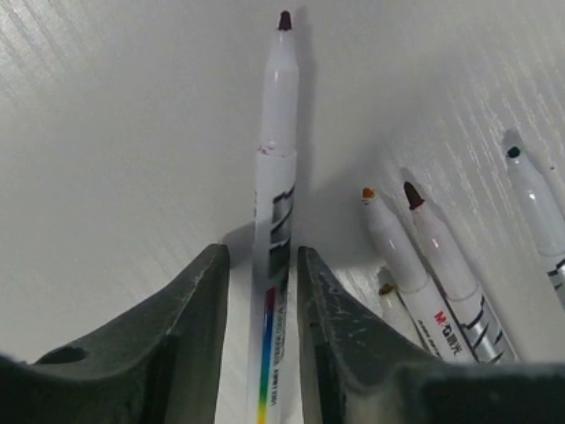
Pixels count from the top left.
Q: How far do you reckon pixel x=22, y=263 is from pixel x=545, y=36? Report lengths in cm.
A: 15.0cm
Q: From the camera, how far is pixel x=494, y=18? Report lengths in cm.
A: 11.8cm
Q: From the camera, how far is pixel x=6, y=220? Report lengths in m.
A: 0.149m
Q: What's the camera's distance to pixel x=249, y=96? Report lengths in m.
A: 0.130m
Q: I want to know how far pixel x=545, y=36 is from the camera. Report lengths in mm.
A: 119mm
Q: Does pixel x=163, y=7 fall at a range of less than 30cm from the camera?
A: Yes
